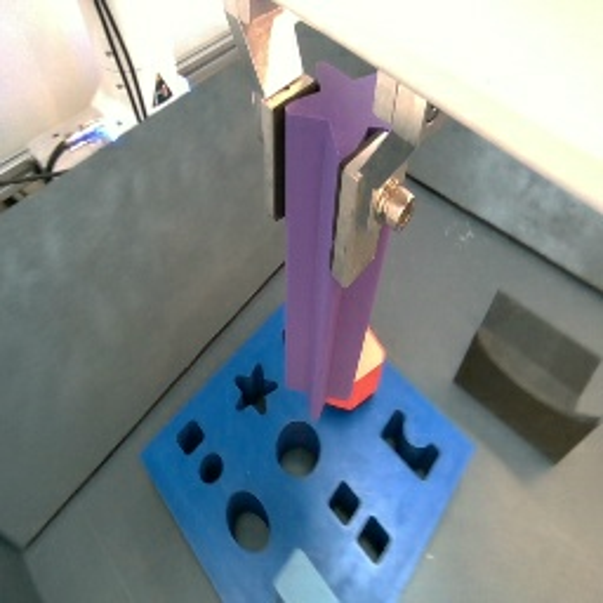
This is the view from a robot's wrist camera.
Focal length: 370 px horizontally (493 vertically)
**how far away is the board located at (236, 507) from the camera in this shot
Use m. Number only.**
0.349

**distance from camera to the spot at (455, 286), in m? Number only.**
0.512

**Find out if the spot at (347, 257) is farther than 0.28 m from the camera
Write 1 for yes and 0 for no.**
0

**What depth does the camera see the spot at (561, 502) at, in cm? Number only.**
37.1

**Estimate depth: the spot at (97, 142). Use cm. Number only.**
62.2

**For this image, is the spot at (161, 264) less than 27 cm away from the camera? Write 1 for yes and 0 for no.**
0

